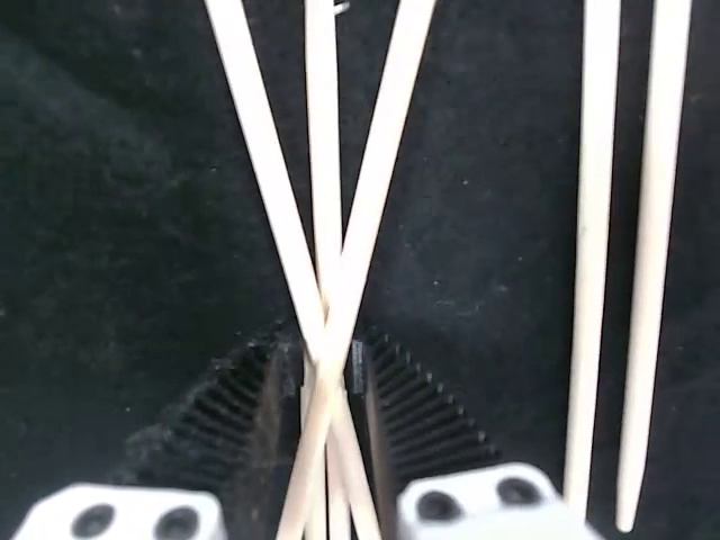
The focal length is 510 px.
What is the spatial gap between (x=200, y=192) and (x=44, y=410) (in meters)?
0.07

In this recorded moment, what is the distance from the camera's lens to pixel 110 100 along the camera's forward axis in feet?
0.33

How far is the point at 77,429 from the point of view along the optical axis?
12.6 cm

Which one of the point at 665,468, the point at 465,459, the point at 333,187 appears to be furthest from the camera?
the point at 665,468

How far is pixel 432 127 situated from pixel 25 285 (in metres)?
0.09

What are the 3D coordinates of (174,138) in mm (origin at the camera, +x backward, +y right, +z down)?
(-102, -36, -25)

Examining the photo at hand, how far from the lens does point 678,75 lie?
10.2cm

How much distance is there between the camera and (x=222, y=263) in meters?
0.11

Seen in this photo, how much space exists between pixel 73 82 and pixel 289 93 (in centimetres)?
4.1

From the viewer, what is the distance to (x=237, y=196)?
0.11 m

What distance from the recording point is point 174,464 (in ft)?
0.28

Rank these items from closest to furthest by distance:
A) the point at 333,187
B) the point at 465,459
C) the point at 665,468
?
the point at 465,459 → the point at 333,187 → the point at 665,468

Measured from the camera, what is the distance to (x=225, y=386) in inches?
3.96

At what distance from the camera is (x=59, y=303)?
0.373 ft

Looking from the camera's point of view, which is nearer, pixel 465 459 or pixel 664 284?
pixel 465 459

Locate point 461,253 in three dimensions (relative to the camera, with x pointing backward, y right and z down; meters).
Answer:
(-0.114, 0.024, -0.002)

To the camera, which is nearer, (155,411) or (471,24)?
(471,24)

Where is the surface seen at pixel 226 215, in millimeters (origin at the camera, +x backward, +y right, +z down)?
(-108, -27, -10)

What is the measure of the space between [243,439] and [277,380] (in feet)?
0.06

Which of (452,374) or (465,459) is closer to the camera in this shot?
(465,459)

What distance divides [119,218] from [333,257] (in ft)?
0.15

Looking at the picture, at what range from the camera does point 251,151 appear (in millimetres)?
103

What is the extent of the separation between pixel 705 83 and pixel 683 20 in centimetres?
1.4
